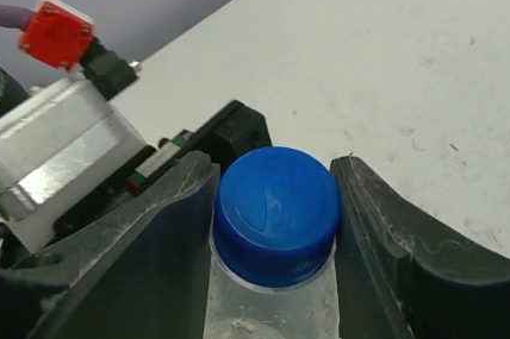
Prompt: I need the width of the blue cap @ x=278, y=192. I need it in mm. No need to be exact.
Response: 26 mm

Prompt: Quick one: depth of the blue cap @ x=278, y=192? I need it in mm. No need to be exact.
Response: 112 mm

